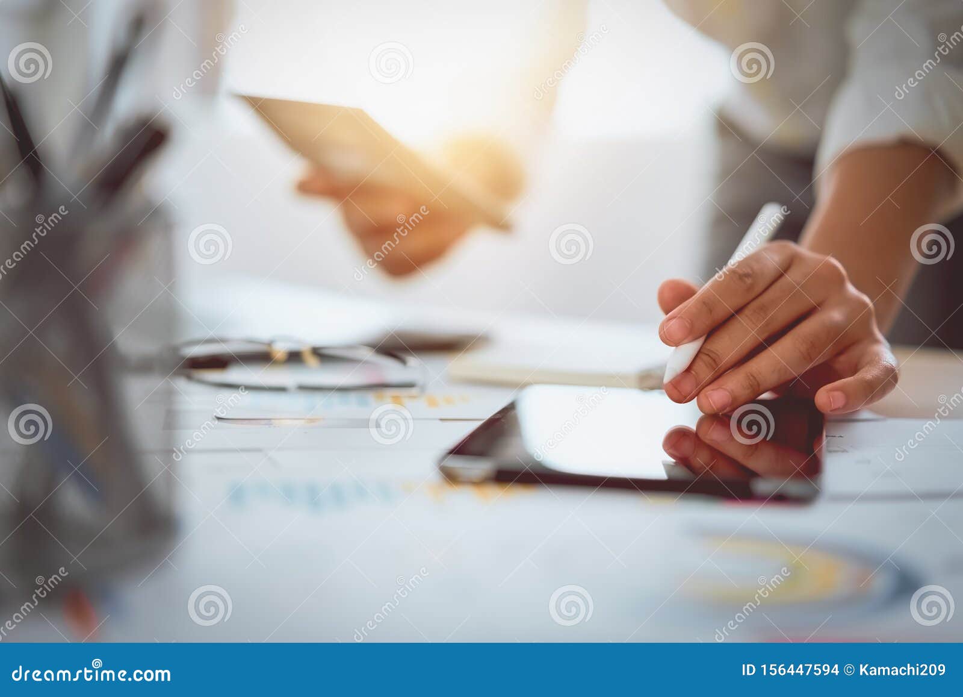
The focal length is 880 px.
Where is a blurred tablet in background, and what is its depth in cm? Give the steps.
Pixel: (374, 156)
Endpoints: (241, 94), (510, 226)
Apparent size = sqrt((510 - 241)**2 + (226 - 94)**2) = 300 px
Real size ~ 18.8 cm
Depth = focal length * real size / apparent size = 880 * 18.8 / 300 = 55.1 cm
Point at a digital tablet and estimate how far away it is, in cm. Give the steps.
Pixel: (644, 446)
Endpoints: (445, 454), (821, 451)
Apparent size = sqrt((821 - 445)**2 + (454 - 451)**2) = 376 px
Real size ~ 16.7 cm
Depth = focal length * real size / apparent size = 880 * 16.7 / 376 = 39.1 cm
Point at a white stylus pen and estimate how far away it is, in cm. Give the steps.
Pixel: (744, 249)
Endpoints: (664, 384), (776, 205)
Apparent size = sqrt((776 - 664)**2 + (384 - 205)**2) = 211 px
Real size ~ 11.7 cm
Depth = focal length * real size / apparent size = 880 * 11.7 / 211 = 48.8 cm
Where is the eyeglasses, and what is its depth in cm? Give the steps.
Pixel: (296, 365)
Endpoints: (174, 358), (425, 373)
Apparent size = sqrt((425 - 174)**2 + (373 - 358)**2) = 251 px
Real size ~ 14.5 cm
Depth = focal length * real size / apparent size = 880 * 14.5 / 251 = 50.8 cm
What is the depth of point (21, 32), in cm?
47.3
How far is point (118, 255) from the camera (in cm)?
36.5
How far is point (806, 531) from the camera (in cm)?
34.9
